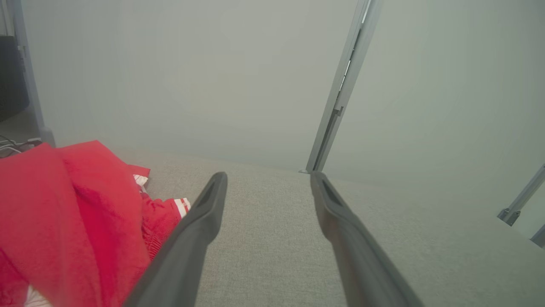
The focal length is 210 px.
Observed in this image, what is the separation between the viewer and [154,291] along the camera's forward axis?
0.05 m

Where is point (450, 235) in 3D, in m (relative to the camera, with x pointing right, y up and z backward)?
(0.328, -0.134, -0.378)

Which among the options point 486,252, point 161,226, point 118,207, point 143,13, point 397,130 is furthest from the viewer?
point 397,130

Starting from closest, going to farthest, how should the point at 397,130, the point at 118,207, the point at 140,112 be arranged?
1. the point at 118,207
2. the point at 140,112
3. the point at 397,130

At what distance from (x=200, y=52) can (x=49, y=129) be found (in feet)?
1.92

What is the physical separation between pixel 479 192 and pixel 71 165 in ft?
4.36

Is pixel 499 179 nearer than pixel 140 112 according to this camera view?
No

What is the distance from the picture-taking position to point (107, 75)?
616 mm

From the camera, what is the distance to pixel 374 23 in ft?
2.10

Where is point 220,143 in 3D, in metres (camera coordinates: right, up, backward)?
(-0.185, 0.069, -0.736)

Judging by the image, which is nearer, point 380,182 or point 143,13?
point 143,13

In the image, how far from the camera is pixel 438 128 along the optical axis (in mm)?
773

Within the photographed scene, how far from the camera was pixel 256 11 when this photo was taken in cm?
59.2

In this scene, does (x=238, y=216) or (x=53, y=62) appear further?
(x=53, y=62)

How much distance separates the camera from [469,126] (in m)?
0.78

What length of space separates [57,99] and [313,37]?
824 millimetres

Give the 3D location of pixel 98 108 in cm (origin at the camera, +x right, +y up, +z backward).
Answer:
(-56.2, 17.3, -65.5)

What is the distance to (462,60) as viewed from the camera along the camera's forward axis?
0.68 meters

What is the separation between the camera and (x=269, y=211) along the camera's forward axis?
33.3 centimetres

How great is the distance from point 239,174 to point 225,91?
357 millimetres

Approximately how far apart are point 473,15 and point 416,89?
0.26m

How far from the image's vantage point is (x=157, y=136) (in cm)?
71.1

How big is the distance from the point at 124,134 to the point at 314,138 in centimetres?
65.8
